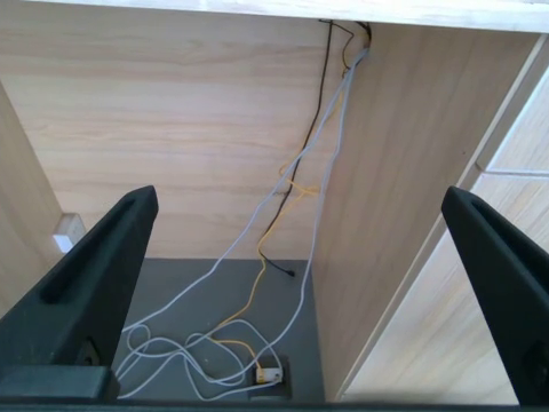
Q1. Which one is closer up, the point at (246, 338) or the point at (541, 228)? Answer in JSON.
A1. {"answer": "point at (541, 228)"}

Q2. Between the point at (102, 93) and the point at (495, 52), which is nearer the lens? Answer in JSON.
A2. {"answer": "point at (495, 52)"}

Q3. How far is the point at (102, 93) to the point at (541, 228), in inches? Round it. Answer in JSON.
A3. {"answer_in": 32}

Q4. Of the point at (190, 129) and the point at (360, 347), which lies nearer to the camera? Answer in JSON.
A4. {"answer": "point at (360, 347)"}

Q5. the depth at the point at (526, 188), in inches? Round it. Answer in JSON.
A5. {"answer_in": 15}

